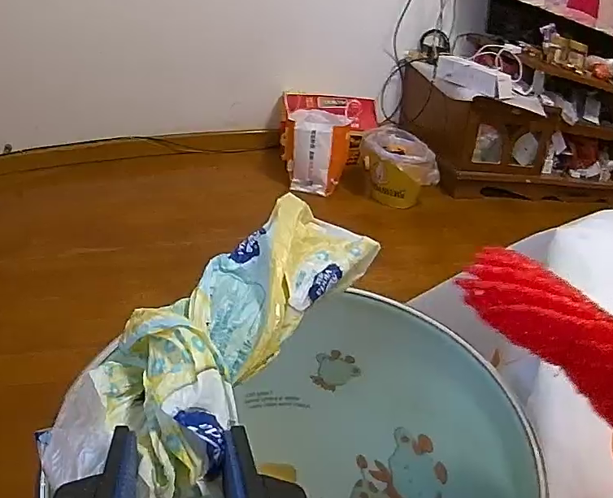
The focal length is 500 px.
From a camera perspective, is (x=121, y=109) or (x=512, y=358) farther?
(x=121, y=109)

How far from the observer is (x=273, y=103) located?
77.31 inches

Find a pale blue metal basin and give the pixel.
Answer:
(421, 403)

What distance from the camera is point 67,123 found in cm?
175.5

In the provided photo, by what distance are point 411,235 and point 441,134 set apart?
51.7cm

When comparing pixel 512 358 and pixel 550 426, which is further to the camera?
pixel 512 358

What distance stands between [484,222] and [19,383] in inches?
60.73

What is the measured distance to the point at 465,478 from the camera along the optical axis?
0.247 m

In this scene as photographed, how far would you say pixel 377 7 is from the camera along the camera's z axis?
6.041 feet

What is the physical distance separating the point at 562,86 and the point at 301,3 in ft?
3.635

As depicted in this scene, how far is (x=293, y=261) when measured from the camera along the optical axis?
17.0cm

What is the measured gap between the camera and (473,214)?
174.9cm

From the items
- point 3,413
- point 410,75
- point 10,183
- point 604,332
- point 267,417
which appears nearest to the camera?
point 604,332

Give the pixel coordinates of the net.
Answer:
(567,330)

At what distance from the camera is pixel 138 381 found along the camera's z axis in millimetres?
129

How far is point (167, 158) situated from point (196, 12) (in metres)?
0.586

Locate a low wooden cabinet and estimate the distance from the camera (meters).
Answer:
[543,127], 1.807 meters

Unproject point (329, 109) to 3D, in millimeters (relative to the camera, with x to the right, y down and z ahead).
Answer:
(103, -519, 1830)

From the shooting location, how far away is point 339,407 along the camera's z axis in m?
0.316

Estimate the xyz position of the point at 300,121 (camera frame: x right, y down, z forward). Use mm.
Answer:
(-7, -424, 1643)
